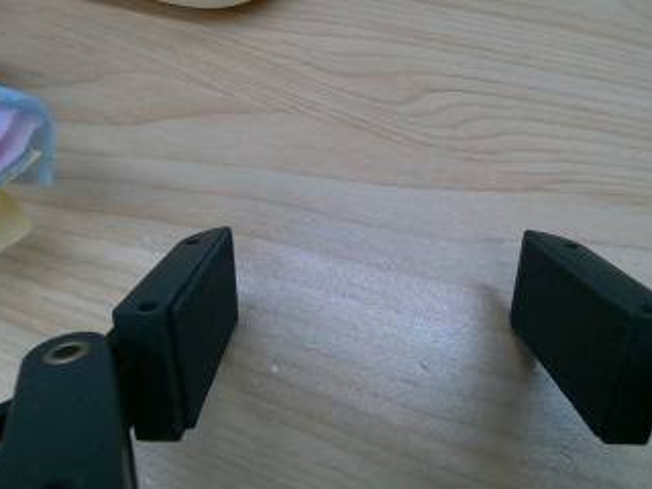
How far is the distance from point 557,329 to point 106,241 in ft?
0.35

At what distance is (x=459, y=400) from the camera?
9.5cm

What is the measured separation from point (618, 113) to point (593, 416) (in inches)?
4.28

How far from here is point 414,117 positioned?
134mm

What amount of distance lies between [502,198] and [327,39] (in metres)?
0.08

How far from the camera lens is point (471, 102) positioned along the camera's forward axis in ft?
0.45

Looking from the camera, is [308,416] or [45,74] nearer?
[308,416]

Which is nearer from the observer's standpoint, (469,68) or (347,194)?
(347,194)

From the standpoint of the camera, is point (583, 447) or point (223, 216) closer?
point (583, 447)

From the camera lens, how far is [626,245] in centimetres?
11.2

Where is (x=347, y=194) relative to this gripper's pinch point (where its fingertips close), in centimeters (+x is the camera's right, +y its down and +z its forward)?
(-0.6, -2.0, 0.9)

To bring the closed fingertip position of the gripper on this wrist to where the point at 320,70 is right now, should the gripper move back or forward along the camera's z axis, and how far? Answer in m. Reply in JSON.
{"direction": "forward", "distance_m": 0.033}

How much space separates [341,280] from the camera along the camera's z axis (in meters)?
0.11

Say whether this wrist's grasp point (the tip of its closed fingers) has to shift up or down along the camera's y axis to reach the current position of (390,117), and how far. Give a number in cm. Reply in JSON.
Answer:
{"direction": "up", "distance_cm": 4.5}

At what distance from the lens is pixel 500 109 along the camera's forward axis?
13.5cm

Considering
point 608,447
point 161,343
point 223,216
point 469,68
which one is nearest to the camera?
point 161,343

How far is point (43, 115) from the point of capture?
90 mm

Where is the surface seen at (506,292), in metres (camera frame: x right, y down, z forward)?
(0.044, 0.012, 0.107)

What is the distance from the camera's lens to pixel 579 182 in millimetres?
122

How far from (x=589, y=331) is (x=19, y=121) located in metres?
0.11

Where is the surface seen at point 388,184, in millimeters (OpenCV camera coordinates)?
(17, -17, 122)

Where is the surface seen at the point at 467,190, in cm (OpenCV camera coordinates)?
(3.9, -1.5, 12.1)

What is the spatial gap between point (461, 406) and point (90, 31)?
16.8cm

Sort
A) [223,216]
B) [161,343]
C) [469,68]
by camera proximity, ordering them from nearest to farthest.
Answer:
[161,343] < [223,216] < [469,68]

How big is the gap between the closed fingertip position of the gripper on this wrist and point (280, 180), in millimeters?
37

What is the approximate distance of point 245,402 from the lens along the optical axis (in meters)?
0.10

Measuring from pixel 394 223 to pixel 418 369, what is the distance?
38mm
